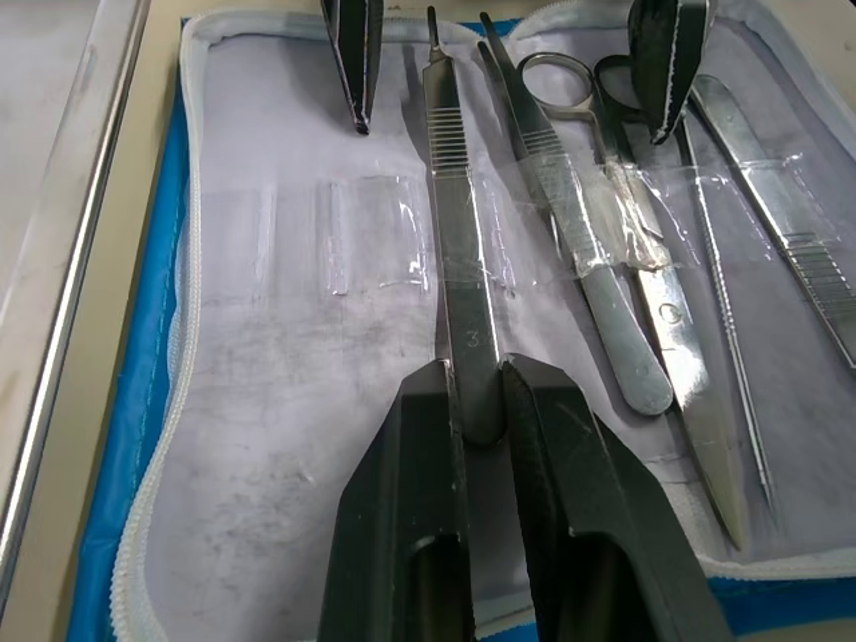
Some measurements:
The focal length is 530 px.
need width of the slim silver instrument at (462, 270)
1.0 centimetres
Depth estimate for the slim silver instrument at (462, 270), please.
11.7 centimetres
